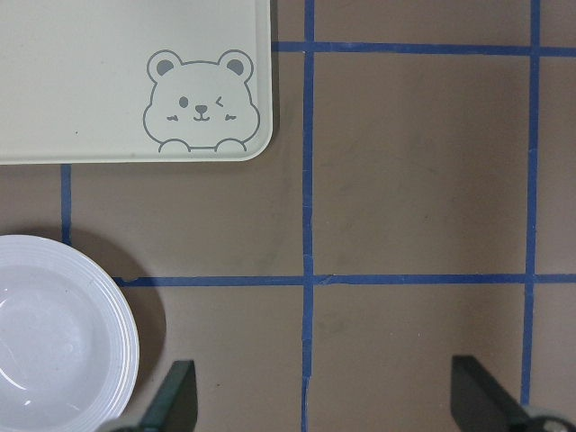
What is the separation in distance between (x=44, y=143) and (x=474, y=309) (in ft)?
1.554

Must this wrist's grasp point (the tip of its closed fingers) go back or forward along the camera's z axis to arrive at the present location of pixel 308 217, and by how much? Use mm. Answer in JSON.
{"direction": "forward", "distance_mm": 270}

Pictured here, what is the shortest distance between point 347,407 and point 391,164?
0.855 ft

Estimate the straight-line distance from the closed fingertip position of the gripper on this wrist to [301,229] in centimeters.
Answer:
27.4

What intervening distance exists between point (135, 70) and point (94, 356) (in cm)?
28.9

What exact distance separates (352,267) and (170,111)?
0.802ft

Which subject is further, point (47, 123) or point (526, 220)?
point (526, 220)

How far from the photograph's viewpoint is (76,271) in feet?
1.290

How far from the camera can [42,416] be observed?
1.359 feet

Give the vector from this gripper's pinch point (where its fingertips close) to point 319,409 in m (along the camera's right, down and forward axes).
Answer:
(0.017, 0.148, 0.280)

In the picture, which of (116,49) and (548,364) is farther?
(548,364)

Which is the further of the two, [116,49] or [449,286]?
[449,286]

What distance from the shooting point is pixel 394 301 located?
1.437ft

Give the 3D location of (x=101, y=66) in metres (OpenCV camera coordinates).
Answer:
(-0.191, -0.146, 0.411)

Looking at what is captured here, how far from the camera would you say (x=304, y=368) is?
0.437 m

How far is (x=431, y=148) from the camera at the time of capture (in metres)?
0.432

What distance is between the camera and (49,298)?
41.3cm

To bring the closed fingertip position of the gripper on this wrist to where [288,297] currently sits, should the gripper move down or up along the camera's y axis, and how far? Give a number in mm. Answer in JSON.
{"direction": "down", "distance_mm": 28}

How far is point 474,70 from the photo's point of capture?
43.0 cm

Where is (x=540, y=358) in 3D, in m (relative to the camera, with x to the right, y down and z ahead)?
(0.267, 0.158, 0.448)

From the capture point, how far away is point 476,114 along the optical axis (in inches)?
17.03

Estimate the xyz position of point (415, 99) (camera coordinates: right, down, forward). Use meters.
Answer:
(0.126, -0.117, 0.429)

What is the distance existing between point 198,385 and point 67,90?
32.7 centimetres

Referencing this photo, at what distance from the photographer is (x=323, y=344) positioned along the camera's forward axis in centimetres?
43.7

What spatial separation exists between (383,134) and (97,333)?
35.1cm
